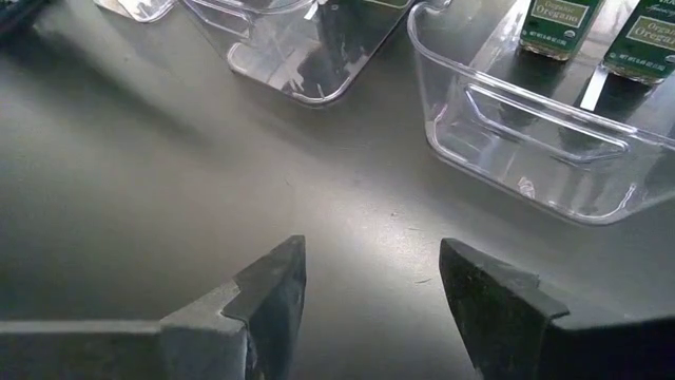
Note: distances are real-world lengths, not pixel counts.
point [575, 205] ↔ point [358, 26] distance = 10 in
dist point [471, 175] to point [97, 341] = 10 in
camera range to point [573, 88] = 11 in
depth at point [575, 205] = 9 in
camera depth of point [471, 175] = 10 in
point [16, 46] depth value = 18 in
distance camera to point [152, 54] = 16 in
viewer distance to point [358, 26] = 14 in
